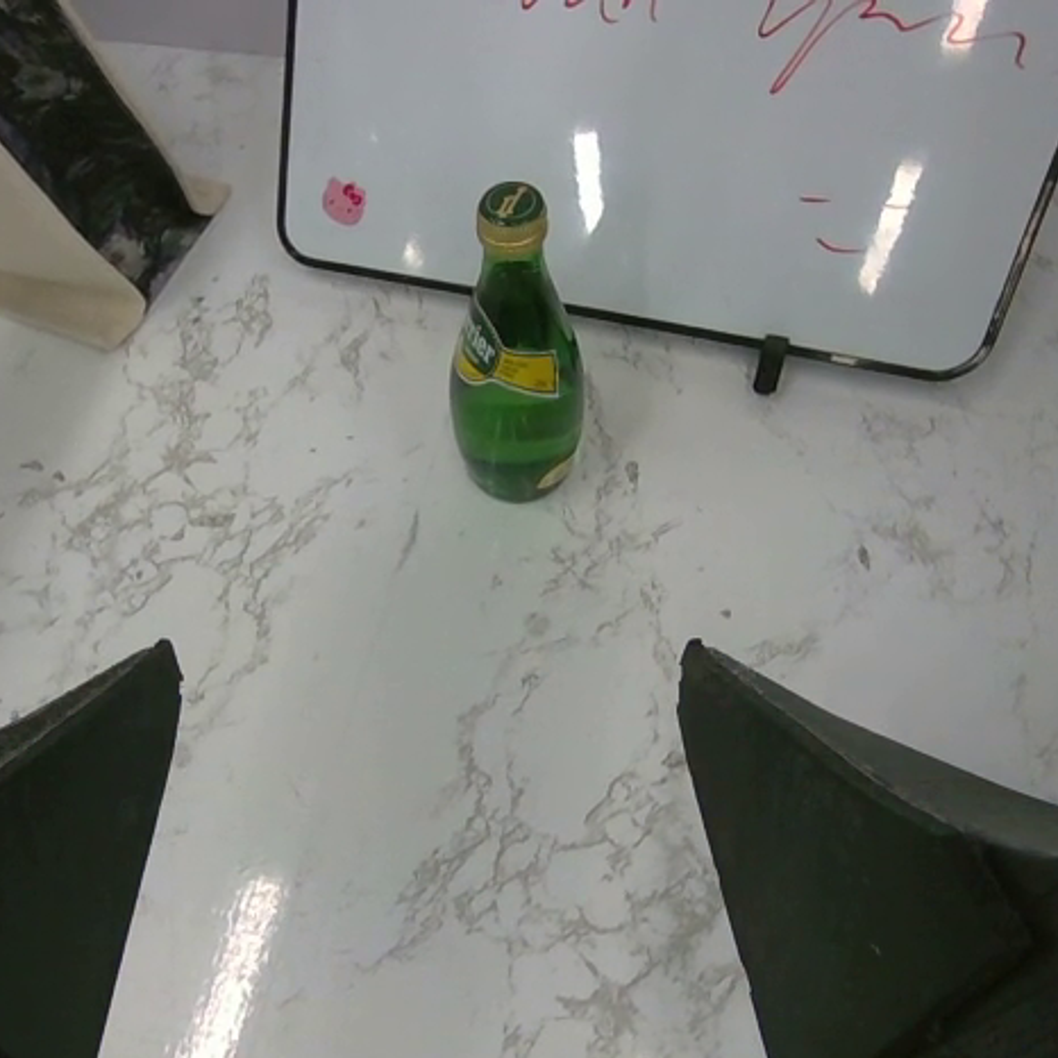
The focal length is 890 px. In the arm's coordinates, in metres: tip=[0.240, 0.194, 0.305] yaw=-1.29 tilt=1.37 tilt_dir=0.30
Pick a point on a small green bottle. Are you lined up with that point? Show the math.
Small green bottle: pixel (518, 396)
Where the gripper would land if lowered vertically: (504, 896)
Error right in the image ≈ 0.021 m
Error up in the image ≈ 0.204 m
Image right, in the arm's axes = (cos(yaw), sin(yaw)) = (cos(-1.29), sin(-1.29)) = (0.277, -0.961)
Image up, in the arm's axes = (-sin(yaw), cos(yaw)) = (0.961, 0.277)
Move = error right × image right + error up × image up = 0.021 × (0.277, -0.961) + 0.204 × (0.961, 0.277) = (0.202, 0.036) m
Target = tip + move = (0.240, 0.194) + (0.202, 0.036) = (0.442, 0.230) m
Distance to move = √(0.202² + 0.036²) = 0.205 m
Lined up (within 0.02 m)? 0.205 ≥ 0.02, so no
